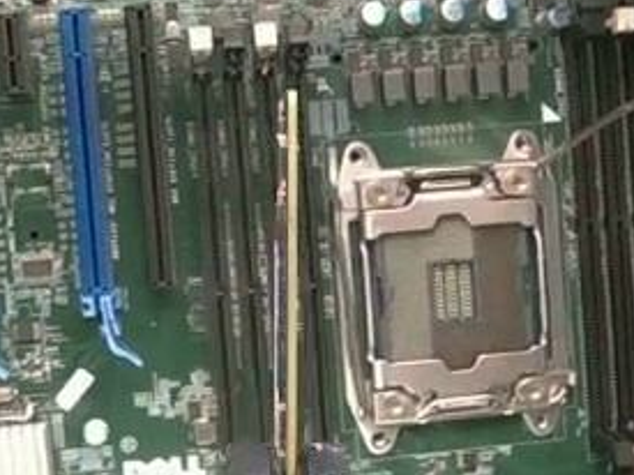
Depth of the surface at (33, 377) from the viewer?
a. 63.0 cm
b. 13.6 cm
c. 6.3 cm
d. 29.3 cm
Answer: d
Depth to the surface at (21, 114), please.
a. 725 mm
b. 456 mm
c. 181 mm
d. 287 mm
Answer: d
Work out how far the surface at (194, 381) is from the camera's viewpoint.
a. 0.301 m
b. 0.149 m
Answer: a
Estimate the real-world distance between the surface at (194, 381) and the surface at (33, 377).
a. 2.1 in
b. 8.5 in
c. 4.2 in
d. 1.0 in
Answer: a
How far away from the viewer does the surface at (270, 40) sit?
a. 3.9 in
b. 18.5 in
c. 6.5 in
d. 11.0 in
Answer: d
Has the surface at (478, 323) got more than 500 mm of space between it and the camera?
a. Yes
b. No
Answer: b
